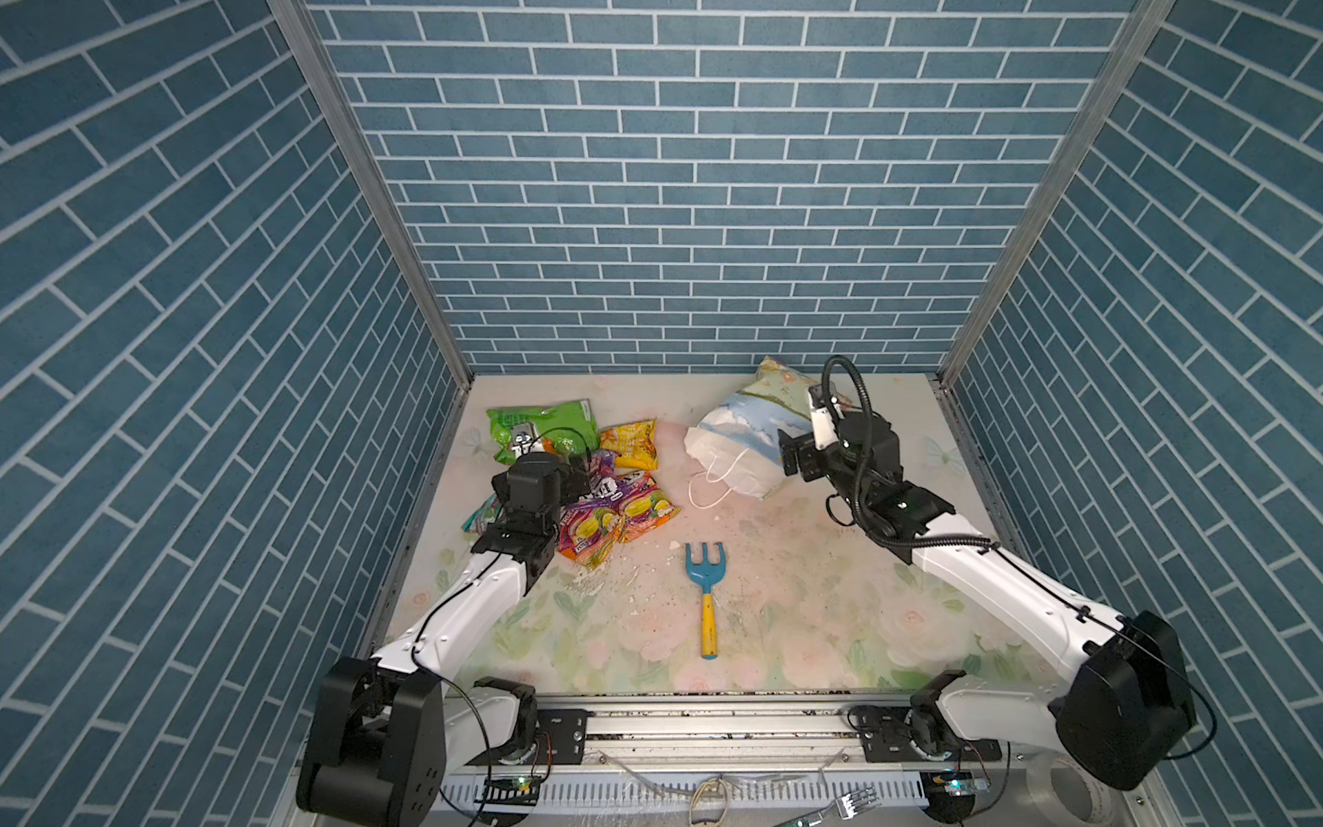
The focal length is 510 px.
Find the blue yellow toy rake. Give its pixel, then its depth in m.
(707, 574), 0.898 m
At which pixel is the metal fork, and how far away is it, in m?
(854, 803), 0.689 m
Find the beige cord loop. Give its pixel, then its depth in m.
(715, 823), 0.668 m
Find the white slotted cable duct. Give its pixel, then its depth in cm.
(622, 790), 71.4 cm
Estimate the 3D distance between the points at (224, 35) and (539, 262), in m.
0.524
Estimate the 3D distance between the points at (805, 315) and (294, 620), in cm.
107.2
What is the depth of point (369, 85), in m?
0.807
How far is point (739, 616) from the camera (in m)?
0.873
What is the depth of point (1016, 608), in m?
0.477
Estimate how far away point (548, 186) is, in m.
0.928
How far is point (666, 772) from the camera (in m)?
0.730
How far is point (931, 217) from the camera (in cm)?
97.8
